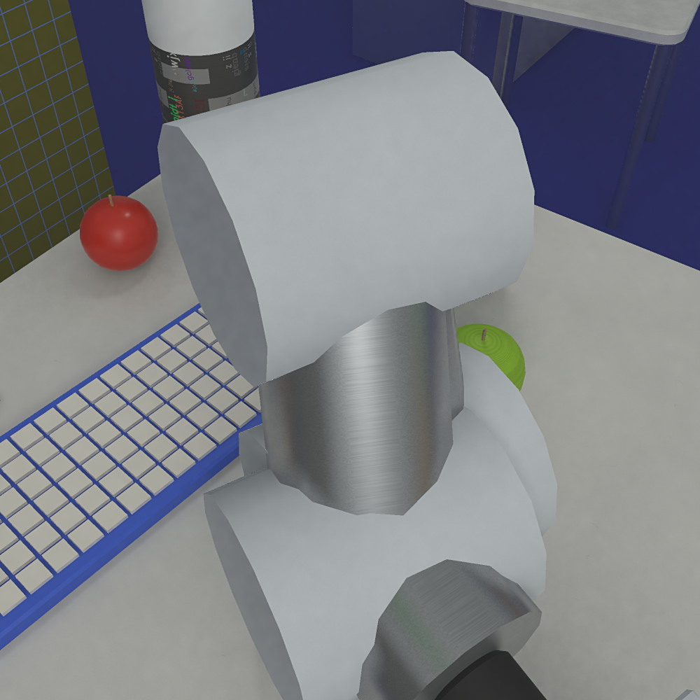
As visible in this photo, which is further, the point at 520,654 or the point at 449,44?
the point at 449,44

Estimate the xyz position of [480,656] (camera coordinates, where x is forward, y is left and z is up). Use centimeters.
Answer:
(34.1, -5.3, -12.3)

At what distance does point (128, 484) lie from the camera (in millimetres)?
563

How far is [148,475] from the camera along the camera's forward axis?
56.7cm

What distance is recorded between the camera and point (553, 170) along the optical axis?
2.03 m

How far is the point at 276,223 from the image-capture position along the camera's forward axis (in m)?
0.29

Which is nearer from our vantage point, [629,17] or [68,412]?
[68,412]

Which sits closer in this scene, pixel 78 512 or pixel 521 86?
pixel 78 512

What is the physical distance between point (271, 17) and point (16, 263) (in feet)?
5.50

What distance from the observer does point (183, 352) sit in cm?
64.4

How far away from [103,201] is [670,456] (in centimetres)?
48.6

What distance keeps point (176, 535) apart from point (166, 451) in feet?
0.20

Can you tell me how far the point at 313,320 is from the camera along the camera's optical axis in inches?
12.08

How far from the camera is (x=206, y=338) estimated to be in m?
0.65

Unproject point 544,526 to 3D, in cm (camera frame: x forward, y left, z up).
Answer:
(40.5, -9.3, -8.5)

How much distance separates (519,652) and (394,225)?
12.21 inches

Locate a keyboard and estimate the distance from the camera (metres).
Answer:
(113, 462), 0.578 metres

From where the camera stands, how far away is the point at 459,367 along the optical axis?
14.99 inches
